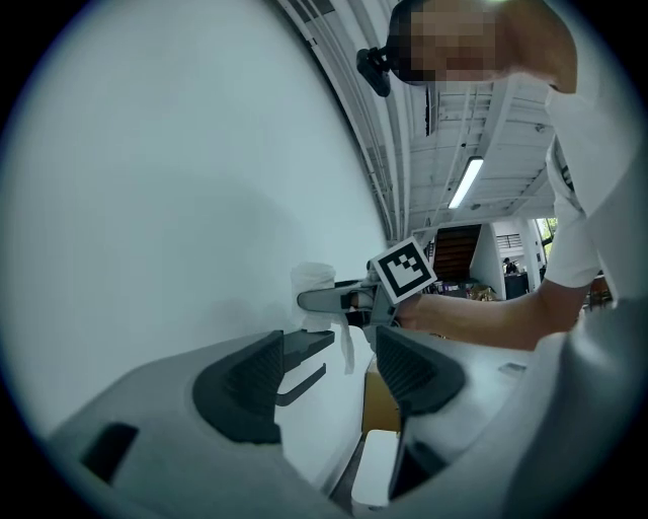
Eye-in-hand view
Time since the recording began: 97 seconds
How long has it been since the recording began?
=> It has been 97 seconds since the recording began.
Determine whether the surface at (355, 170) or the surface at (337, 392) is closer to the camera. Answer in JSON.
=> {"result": "surface at (337, 392)"}
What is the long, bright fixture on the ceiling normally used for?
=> Lighting the room
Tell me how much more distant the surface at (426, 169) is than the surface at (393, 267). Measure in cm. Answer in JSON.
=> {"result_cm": 162.1}
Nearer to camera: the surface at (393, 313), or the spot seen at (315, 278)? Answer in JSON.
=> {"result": "surface at (393, 313)"}
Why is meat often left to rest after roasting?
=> So it keeps its juices
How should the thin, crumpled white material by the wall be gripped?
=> Gently, so it doesn't tear
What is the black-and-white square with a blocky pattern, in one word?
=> Marker
